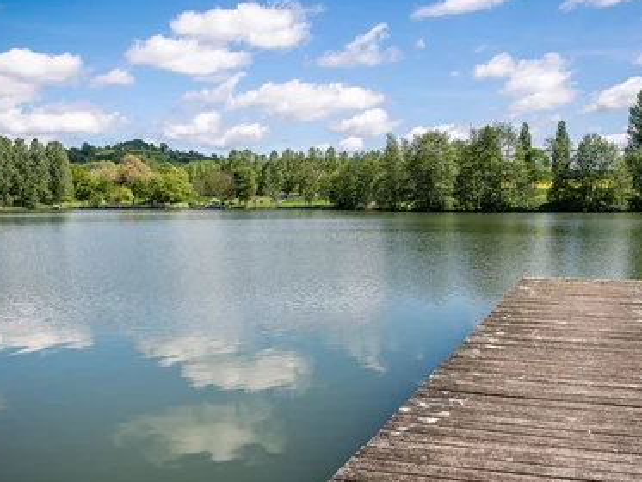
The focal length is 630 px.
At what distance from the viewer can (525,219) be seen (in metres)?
55.3

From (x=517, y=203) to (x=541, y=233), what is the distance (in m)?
37.4

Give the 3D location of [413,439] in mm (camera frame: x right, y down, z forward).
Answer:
(804, 1713, 5318)

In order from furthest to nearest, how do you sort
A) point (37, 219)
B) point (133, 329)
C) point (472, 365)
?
point (37, 219) > point (133, 329) > point (472, 365)

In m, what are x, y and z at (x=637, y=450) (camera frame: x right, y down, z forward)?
(2.57, 1.70, 4.83)

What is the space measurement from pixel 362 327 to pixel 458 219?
45.5m

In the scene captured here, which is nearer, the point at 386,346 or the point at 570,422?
the point at 570,422

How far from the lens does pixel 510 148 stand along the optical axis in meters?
75.4

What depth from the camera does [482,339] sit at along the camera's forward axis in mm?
9079

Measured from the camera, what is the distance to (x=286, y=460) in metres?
6.70

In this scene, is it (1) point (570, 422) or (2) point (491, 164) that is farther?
(2) point (491, 164)

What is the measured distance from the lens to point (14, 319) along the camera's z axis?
15.4 metres

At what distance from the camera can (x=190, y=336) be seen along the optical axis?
1301 cm

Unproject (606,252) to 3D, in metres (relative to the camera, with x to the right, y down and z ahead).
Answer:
(12.66, 0.49, 26.72)

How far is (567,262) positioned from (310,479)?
20.1m

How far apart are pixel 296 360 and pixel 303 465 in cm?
421

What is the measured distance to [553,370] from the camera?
7301 mm

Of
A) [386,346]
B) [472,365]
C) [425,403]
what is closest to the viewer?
[425,403]

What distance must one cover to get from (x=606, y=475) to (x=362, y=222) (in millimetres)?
50109

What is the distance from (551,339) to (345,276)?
1216cm

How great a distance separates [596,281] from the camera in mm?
14646

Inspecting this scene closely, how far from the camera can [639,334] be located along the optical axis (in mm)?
9077

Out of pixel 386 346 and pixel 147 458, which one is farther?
pixel 386 346
